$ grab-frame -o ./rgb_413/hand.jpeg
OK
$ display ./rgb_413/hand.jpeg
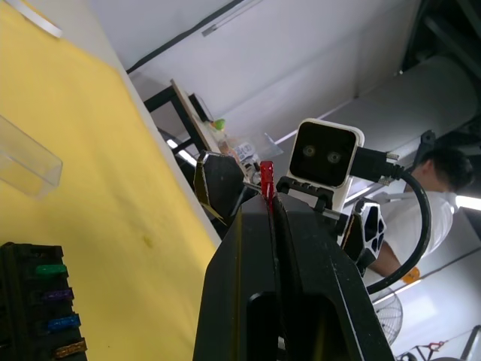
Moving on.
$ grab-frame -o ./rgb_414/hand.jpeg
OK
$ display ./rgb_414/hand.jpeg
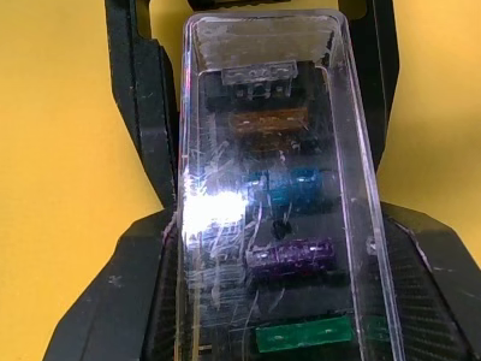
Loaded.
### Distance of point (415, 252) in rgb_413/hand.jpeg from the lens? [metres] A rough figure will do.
0.21 metres

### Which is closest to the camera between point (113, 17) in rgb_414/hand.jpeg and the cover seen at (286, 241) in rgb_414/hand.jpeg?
the cover seen at (286, 241) in rgb_414/hand.jpeg

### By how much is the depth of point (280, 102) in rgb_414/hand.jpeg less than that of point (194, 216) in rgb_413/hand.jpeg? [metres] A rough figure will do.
0.51 metres

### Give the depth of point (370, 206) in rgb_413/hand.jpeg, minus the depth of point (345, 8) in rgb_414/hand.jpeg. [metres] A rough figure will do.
0.03 metres

